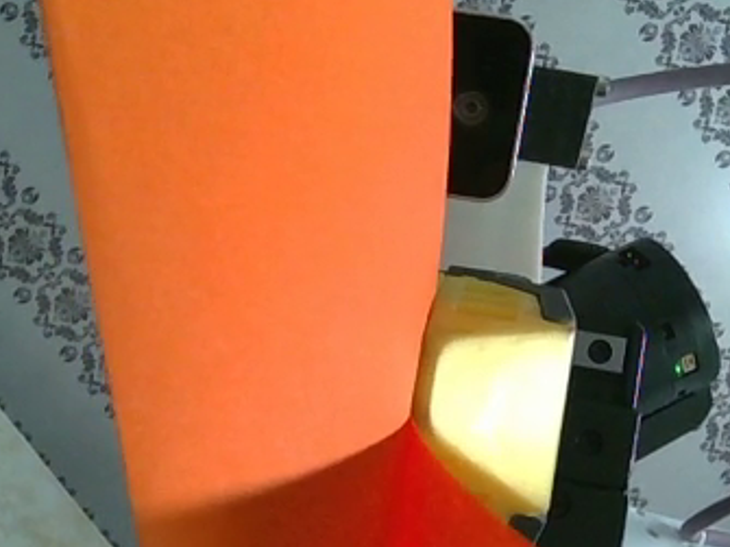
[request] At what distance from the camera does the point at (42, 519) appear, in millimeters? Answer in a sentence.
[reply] The scene depth at the point at (42, 519) is 605 millimetres.
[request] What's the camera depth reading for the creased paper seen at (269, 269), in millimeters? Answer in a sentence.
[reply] Measured from the camera, the creased paper seen at (269, 269) is 64 millimetres away.
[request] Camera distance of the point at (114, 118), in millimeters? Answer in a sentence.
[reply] The camera sees the point at (114, 118) at a depth of 57 millimetres.
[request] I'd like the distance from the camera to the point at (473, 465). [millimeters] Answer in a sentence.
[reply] The point at (473, 465) lies at roughly 126 millimetres from the camera.
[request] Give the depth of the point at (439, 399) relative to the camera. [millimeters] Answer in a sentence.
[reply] The estimated depth of the point at (439, 399) from the camera is 122 millimetres.
